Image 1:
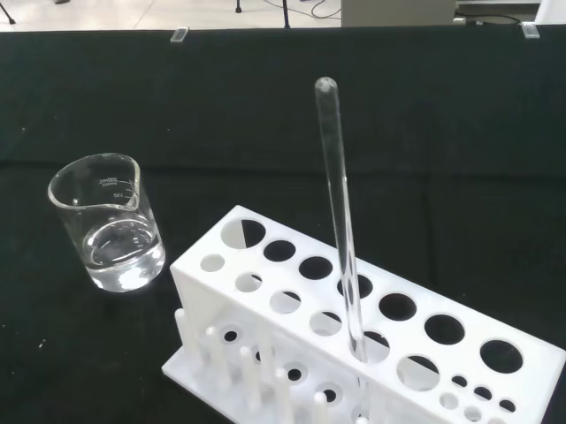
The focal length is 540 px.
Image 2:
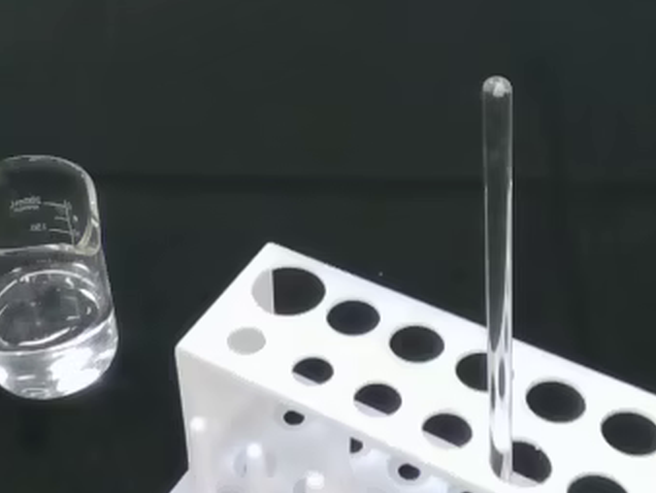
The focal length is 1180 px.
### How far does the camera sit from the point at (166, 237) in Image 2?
Approx. 647 millimetres

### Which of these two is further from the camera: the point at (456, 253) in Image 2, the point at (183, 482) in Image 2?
The point at (456, 253) in Image 2

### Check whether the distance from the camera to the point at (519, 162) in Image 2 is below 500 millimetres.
No

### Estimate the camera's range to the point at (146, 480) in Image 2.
Approx. 530 millimetres

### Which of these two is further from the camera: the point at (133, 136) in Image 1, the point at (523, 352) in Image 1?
The point at (133, 136) in Image 1

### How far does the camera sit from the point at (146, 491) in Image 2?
Approx. 525 millimetres

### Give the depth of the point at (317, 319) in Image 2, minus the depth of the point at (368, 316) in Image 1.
167 millimetres

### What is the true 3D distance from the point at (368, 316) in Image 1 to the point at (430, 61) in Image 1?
Approx. 496 millimetres

